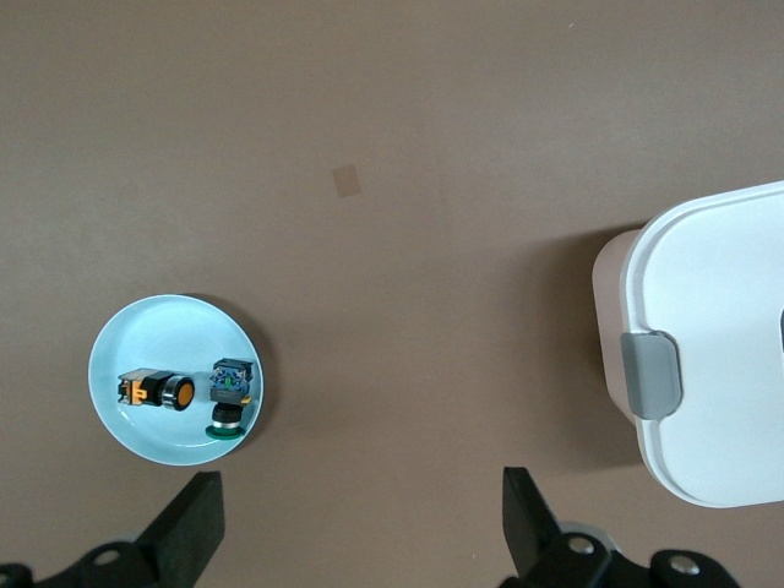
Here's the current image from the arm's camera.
Looking at this photo directly, which side of the picture is the plate located at <136, 355> on, left or right?
Left

Would the switch located at <157, 392> survive a crop that discards the right half of the image?
Yes

